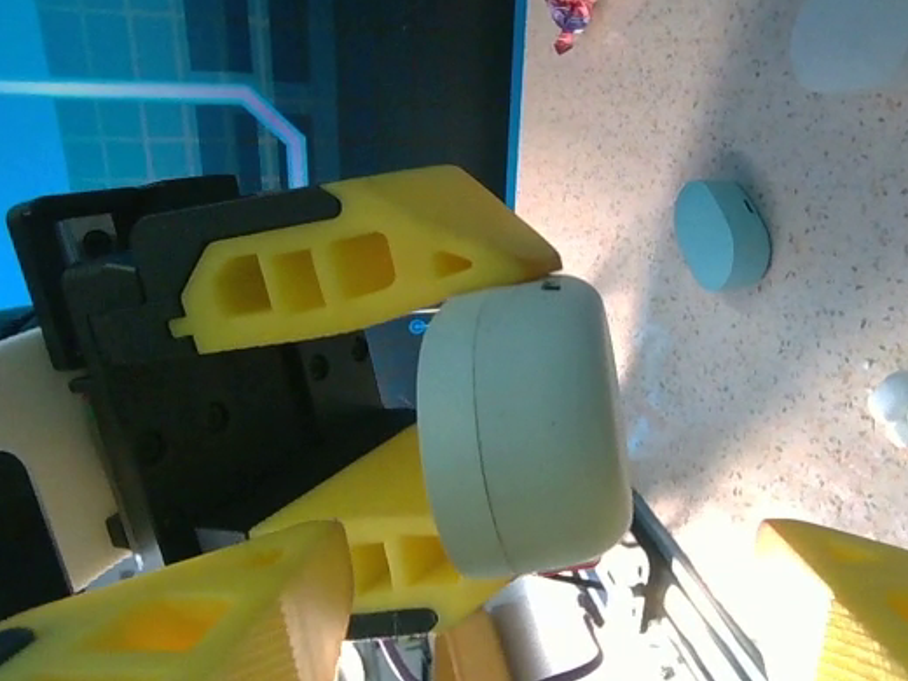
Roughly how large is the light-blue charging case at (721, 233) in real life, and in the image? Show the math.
True size ~ 5.1 cm
Opposite edges: (713, 182), (731, 287)
Apparent size = sqrt((731 - 713)**2 + (287 - 182)**2) = 107 px
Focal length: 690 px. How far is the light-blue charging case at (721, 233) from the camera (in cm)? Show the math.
Distance = focal length * true size / apparent size = 690 * 5.1 / 107 = 32.9 cm
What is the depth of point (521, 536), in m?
0.099
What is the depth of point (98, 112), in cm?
60.2
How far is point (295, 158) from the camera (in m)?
0.670
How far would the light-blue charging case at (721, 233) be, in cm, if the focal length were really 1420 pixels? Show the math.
Distance = focal length * true size / apparent size = 1420 * 5.1 / 107 = 67.7 cm
